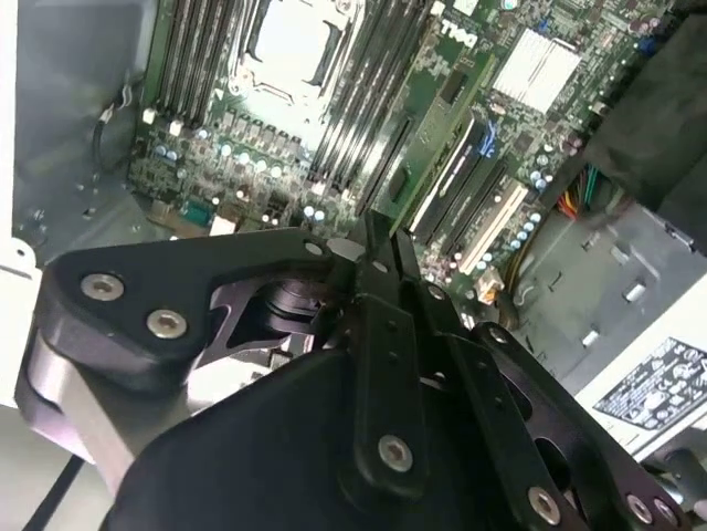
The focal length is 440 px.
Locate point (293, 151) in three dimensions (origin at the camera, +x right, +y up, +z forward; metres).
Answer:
(-0.045, 0.086, 0.337)

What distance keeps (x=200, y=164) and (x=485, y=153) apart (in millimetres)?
222

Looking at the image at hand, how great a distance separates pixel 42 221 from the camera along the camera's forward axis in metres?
0.252

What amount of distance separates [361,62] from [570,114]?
0.156 m

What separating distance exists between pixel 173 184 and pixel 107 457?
330mm

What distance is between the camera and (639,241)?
261 mm

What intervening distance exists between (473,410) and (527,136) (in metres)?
0.294

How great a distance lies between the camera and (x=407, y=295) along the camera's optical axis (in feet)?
0.420

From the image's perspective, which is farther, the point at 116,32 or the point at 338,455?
the point at 116,32

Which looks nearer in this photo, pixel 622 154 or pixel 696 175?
pixel 696 175

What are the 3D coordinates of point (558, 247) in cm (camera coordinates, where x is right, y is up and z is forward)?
(15.8, 1.2, 33.3)

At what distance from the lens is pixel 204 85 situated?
0.315m

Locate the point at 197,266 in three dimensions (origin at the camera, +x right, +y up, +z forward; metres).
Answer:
(-0.031, -0.001, 0.087)

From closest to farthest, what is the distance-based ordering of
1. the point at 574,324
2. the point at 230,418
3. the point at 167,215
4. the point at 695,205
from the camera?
the point at 230,418, the point at 695,205, the point at 574,324, the point at 167,215

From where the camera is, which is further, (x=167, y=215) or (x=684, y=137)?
(x=167, y=215)

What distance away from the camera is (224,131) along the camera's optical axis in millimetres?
334

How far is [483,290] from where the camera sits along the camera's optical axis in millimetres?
375

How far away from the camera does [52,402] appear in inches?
3.02

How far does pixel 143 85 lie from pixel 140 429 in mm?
322

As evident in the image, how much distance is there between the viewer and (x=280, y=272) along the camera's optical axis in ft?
0.331

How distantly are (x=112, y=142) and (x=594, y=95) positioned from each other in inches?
13.61

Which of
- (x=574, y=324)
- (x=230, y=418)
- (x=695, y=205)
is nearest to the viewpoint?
(x=230, y=418)

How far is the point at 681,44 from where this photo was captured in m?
0.255
